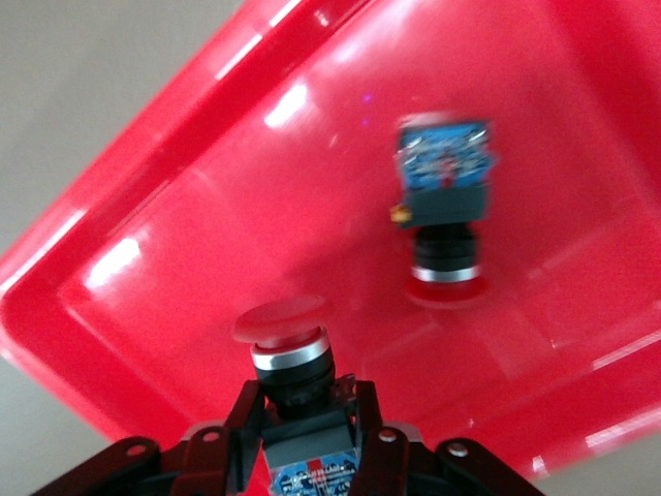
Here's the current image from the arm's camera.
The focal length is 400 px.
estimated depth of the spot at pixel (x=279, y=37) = 16cm.
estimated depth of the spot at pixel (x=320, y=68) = 18cm.
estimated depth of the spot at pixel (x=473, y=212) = 18cm.
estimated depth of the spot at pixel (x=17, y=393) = 29cm.
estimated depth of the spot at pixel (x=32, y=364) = 22cm.
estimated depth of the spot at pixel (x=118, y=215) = 20cm.
